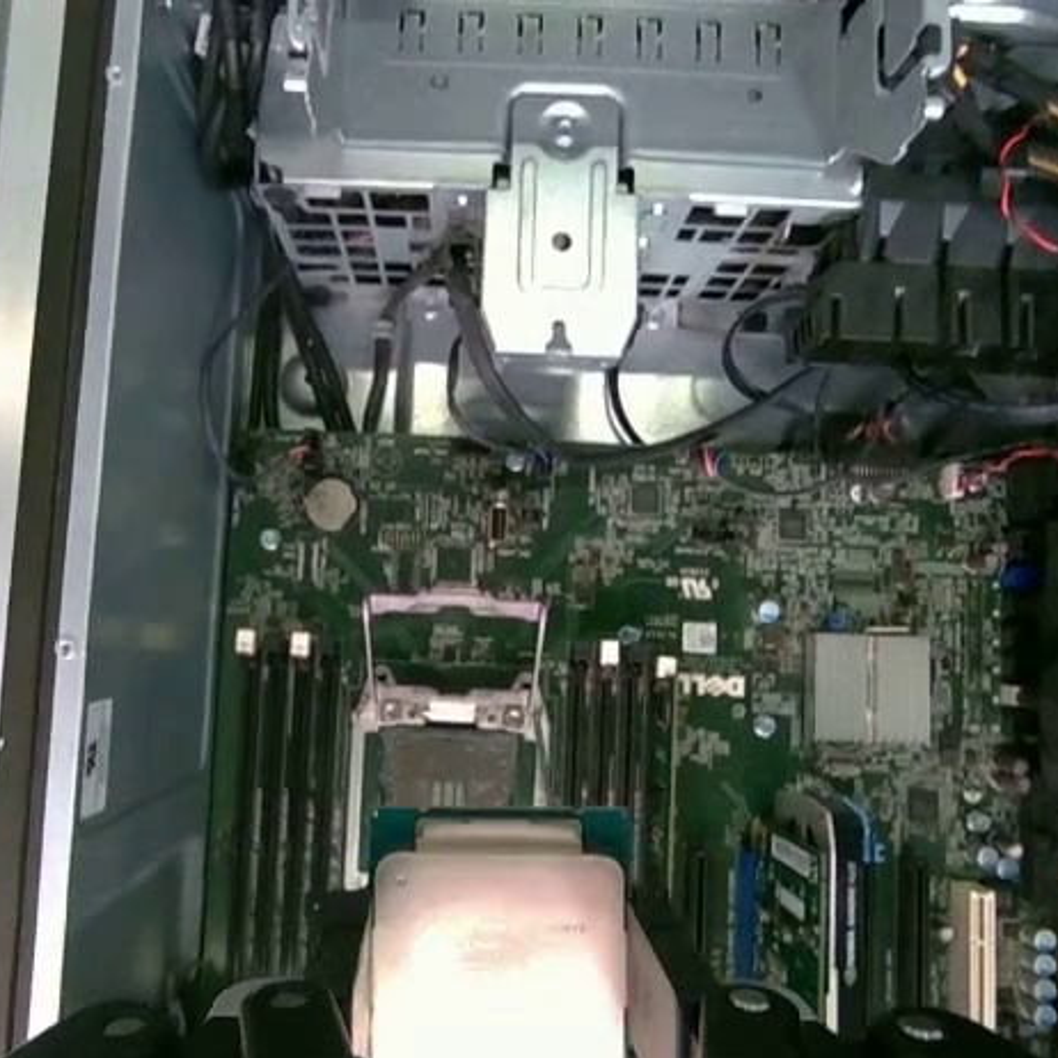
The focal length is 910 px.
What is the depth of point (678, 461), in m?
0.358
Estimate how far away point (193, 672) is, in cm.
32.8
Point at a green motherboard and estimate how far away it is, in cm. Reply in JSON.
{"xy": [743, 651], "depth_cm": 35.1}
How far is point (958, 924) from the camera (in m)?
0.334
